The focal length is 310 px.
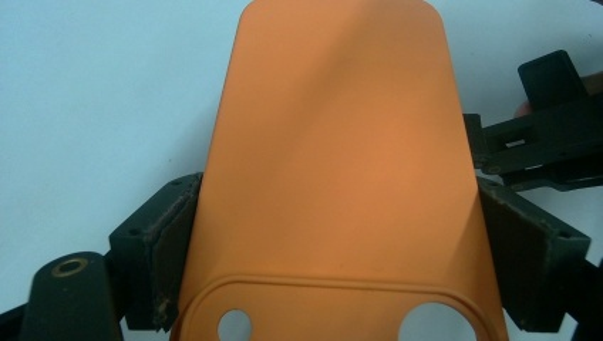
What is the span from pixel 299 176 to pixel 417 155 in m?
0.035

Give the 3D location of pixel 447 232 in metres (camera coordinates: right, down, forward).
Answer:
(0.039, 0.016, 0.081)

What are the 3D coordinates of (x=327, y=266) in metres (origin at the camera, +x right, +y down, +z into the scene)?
(0.007, 0.024, 0.077)

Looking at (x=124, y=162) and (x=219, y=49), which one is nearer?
(x=124, y=162)

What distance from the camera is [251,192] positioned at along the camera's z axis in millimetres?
84

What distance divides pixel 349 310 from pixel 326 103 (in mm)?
59

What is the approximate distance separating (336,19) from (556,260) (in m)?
0.100

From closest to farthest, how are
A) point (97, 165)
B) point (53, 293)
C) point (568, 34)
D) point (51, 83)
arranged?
point (53, 293) < point (97, 165) < point (51, 83) < point (568, 34)

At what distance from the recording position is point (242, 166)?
8.7 centimetres

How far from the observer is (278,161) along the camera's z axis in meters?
0.088

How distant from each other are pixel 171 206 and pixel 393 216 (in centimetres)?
5.7

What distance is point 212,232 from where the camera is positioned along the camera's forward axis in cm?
8.0

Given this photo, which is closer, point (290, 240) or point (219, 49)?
point (290, 240)

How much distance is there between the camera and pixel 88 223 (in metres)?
0.163

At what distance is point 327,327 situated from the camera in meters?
0.071

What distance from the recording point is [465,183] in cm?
8.7

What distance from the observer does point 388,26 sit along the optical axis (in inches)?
4.48

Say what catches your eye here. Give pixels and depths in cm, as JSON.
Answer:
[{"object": "orange case", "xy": [342, 158], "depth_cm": 8.9}]
